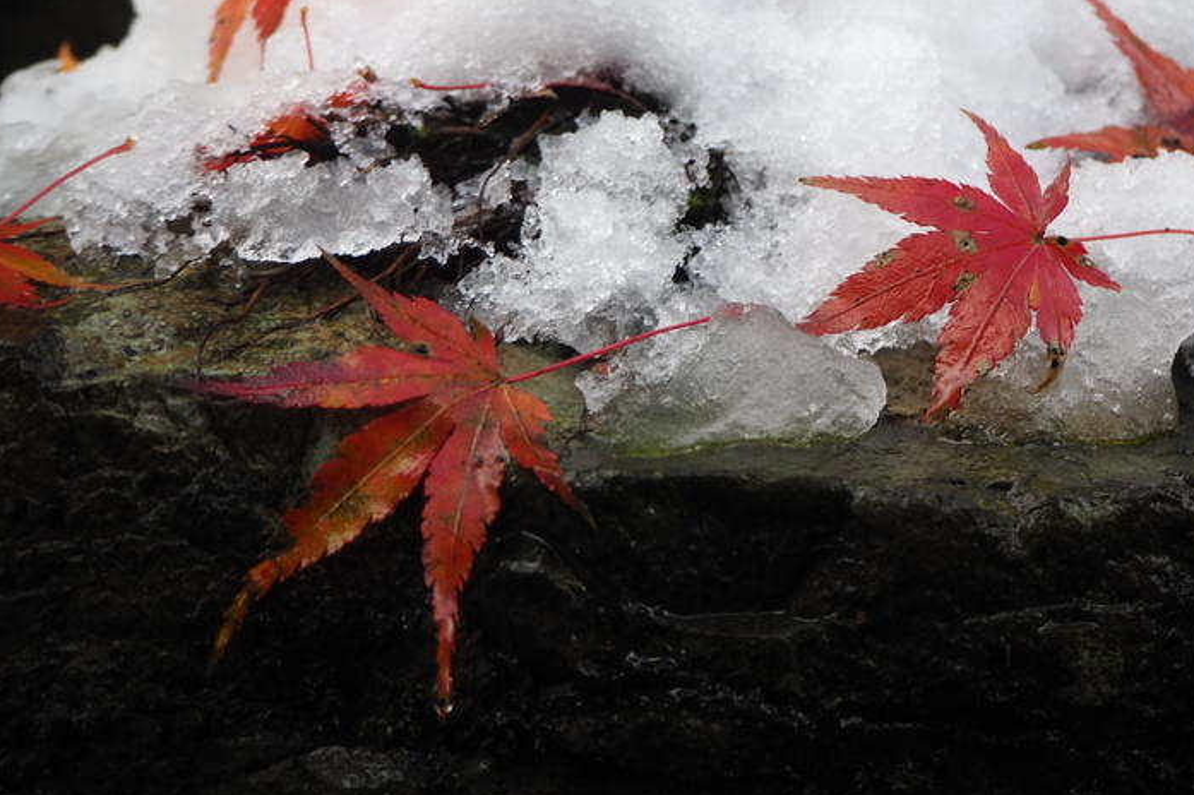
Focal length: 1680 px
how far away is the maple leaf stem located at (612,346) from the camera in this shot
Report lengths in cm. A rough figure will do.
Looks like 25cm.
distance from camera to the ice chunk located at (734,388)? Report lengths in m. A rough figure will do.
Looks like 0.24m.
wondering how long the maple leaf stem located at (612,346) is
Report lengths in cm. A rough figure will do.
close to 3cm
